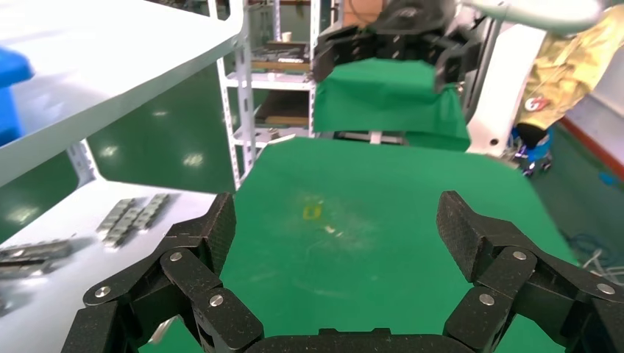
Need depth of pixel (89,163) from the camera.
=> Around 78.9 cm
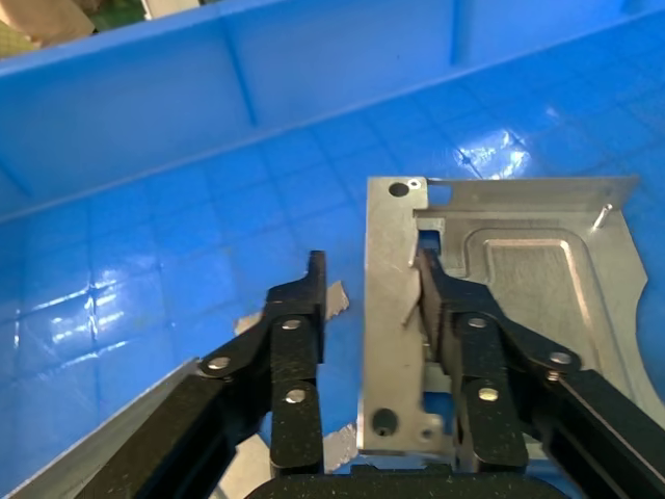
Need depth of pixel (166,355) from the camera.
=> Around 24.9 cm
